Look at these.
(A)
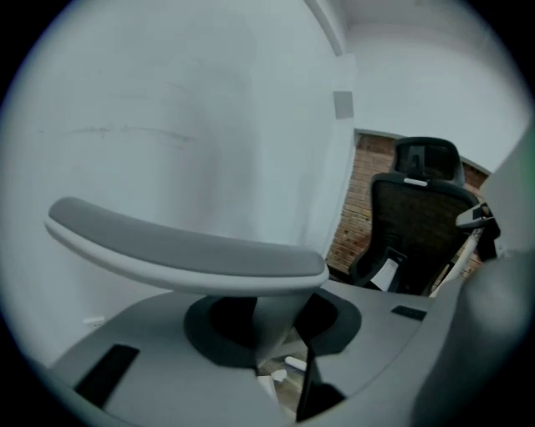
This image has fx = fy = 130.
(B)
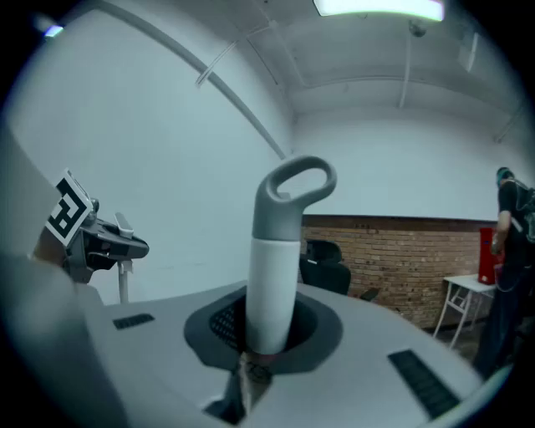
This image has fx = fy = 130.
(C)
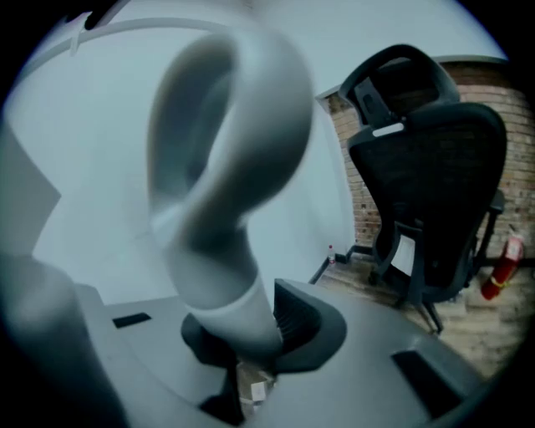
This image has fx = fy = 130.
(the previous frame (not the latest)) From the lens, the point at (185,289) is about 560 millimetres away.
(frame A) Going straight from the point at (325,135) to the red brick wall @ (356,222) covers 818 millimetres.
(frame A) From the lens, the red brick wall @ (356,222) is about 1050 millimetres away.
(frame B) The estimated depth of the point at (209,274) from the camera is 708 millimetres.
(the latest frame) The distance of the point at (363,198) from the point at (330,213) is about 330 millimetres.
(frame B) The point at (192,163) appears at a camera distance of 608 millimetres.
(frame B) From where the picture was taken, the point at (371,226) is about 1223 millimetres away.
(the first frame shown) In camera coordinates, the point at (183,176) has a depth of 256 millimetres.
